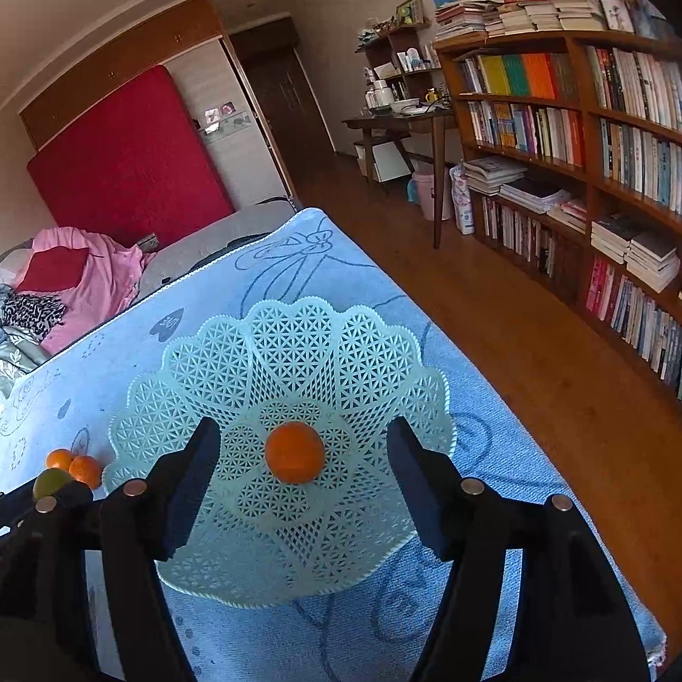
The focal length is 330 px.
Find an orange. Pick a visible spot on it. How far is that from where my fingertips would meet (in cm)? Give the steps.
Where the fingertips would meet: at (303, 431), depth ~ 12.9 cm
Orange: at (295, 451), depth ~ 19.1 cm
Forward = object depth - fingertip depth = 19.1 - 12.9 = 6.2 cm
Right of the fingertips ~ -0.4 cm
Down from the fingertips ~ 3.0 cm
Straight-line distance = sqrt(forward**2 + right**2 + down**2) = sqrt(6.2**2 + (-0.4)**2 + 3.0**2) = 6.9 cm
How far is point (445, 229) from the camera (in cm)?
179.6
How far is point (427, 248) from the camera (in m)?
1.705
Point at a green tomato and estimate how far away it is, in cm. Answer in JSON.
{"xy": [49, 483], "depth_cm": 14.4}
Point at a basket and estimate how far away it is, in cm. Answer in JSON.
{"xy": [209, 376], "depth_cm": 26.6}
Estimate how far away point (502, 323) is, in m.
1.130
